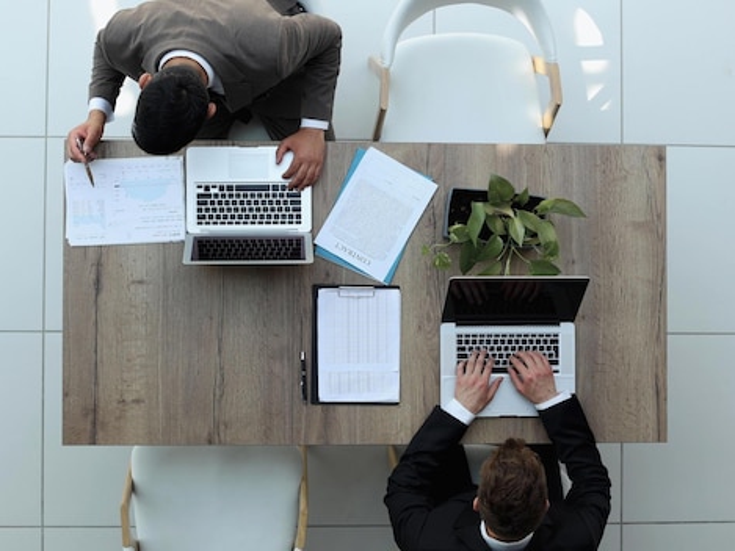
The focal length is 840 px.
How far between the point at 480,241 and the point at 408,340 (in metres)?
0.32

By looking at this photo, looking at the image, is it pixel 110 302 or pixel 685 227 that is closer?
pixel 110 302

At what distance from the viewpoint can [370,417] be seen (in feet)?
7.10

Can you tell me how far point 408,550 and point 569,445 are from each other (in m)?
0.48

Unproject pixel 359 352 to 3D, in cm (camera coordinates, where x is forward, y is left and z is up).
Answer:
(218, 2, -20)

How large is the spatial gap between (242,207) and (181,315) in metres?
0.32

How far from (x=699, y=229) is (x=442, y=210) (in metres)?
1.24

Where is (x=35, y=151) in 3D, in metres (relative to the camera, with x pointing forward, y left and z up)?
(2.92, 1.14, 0.43)

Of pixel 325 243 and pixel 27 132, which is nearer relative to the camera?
pixel 325 243

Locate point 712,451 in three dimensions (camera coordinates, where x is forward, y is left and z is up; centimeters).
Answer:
(294, -122, -62)

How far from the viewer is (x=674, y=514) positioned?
2.93 metres

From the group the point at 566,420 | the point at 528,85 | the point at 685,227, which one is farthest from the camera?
the point at 685,227

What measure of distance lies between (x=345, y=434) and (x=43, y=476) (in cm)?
131

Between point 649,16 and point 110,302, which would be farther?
point 649,16

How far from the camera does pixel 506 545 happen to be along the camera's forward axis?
6.21ft

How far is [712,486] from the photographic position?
294 centimetres

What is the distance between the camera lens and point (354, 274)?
7.20 ft

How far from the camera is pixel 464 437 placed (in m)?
2.17

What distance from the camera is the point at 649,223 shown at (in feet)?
7.28

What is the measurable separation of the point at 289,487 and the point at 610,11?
1980 mm

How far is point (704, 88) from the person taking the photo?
298 cm

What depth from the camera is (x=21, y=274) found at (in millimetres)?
2917

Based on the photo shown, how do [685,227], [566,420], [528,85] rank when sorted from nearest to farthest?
[566,420], [528,85], [685,227]
